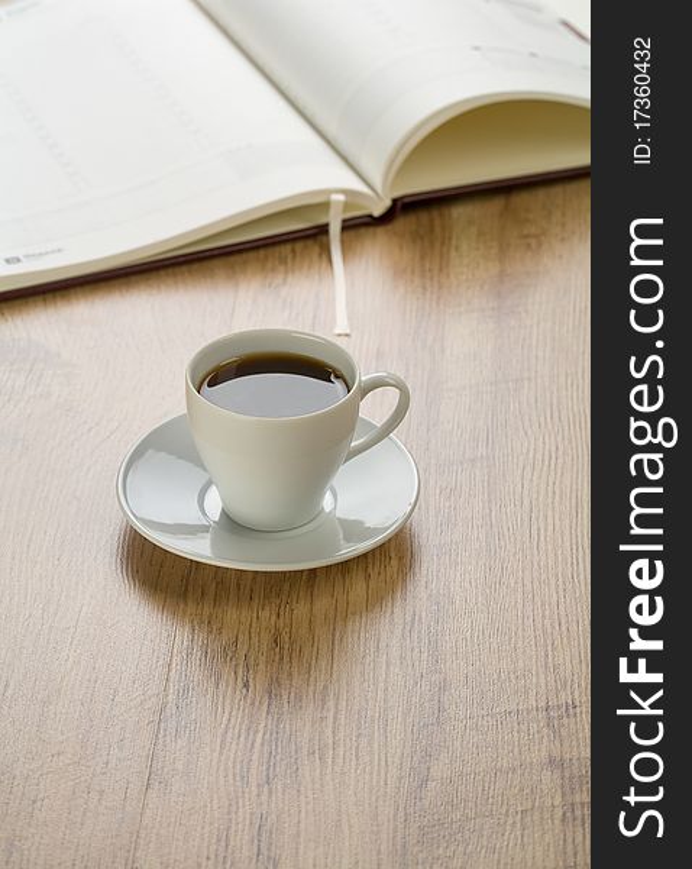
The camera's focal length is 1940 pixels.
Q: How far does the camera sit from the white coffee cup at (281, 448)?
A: 76.3 cm.
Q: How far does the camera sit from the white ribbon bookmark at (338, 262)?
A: 100.8 cm.
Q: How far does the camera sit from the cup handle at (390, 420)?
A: 81.0 cm.
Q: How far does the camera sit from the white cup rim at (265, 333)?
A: 80.8 cm.
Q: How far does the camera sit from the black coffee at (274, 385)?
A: 79.5 cm.
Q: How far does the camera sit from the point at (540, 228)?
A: 105.2 cm.
